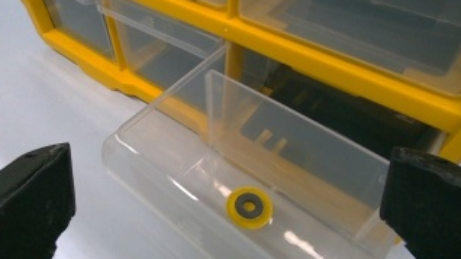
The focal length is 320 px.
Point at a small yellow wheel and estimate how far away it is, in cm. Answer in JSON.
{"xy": [248, 203], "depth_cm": 20.5}
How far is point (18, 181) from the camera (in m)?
0.067
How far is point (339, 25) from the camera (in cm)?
14.5
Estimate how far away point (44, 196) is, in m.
0.074
